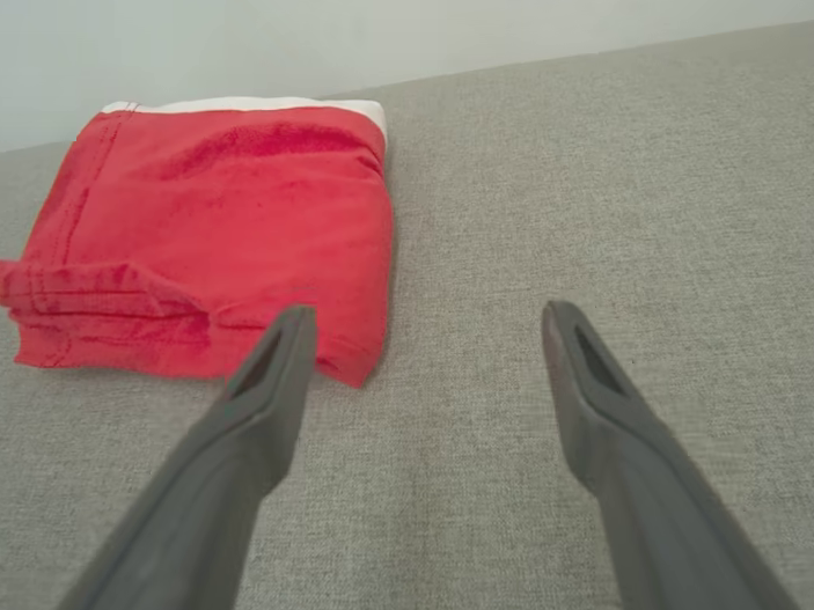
What is the distance between the camera and the red garment @ 212,222?
248 mm
I'm curious how wide the red garment @ 212,222 is.
162 mm
